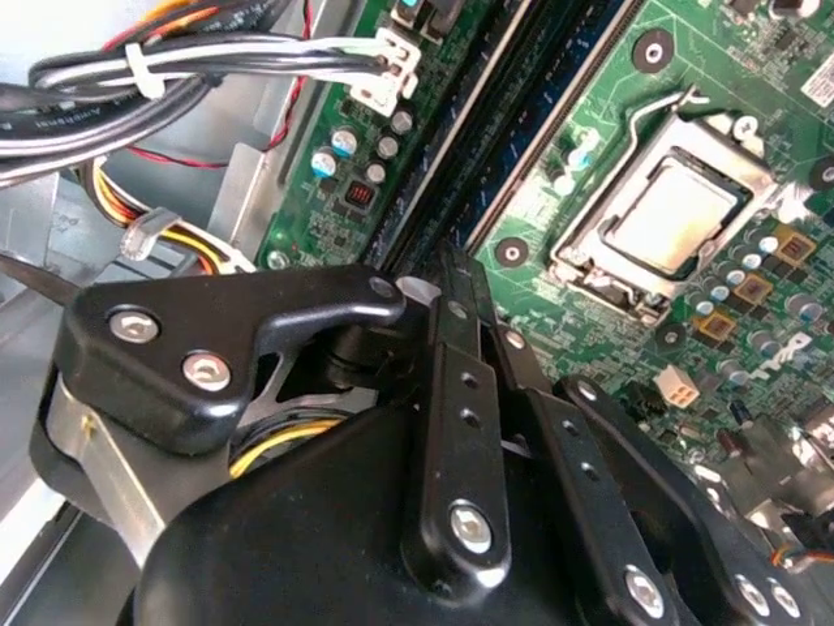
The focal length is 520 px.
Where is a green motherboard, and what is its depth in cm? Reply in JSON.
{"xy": [329, 214], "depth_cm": 18.1}
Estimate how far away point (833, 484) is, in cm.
19.7
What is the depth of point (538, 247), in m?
0.186
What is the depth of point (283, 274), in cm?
10.3
